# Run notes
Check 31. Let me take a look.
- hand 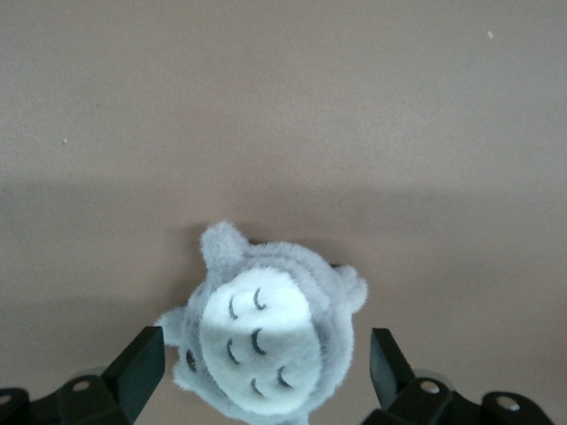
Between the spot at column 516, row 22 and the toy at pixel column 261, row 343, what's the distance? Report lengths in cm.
About 25.8 cm apart.
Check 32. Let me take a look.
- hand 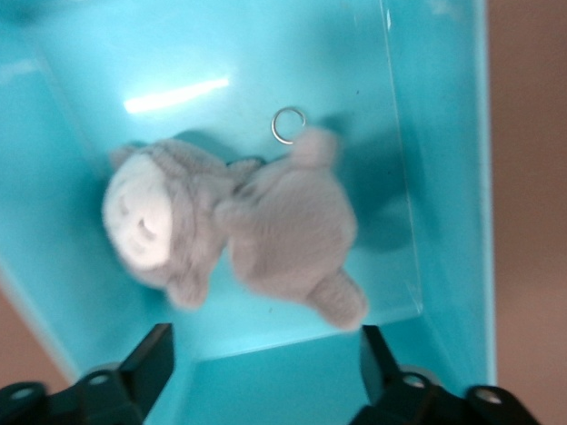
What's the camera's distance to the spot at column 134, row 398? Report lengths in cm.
11.7 cm, roughly.
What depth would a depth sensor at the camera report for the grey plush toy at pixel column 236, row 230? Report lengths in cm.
19.5 cm from the camera.
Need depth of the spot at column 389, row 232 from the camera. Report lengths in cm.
27.6 cm from the camera.
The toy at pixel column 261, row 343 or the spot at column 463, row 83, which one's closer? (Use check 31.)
Pretty sure it's the toy at pixel column 261, row 343.
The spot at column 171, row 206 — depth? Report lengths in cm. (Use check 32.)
The depth is 19.4 cm.
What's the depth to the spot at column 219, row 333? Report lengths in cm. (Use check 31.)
Roughly 15.4 cm.
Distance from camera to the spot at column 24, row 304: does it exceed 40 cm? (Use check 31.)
nope
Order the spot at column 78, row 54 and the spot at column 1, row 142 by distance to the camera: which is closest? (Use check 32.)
Pretty sure it's the spot at column 1, row 142.
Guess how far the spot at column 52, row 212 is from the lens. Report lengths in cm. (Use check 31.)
Its depth is about 18.8 cm.
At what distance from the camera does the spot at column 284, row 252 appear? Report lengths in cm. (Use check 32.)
I'd say 19.2 cm.
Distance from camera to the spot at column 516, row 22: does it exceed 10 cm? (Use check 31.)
yep
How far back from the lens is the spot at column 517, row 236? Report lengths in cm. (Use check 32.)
Roughly 27.9 cm from the viewpoint.
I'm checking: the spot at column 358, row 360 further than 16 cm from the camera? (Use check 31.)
yep
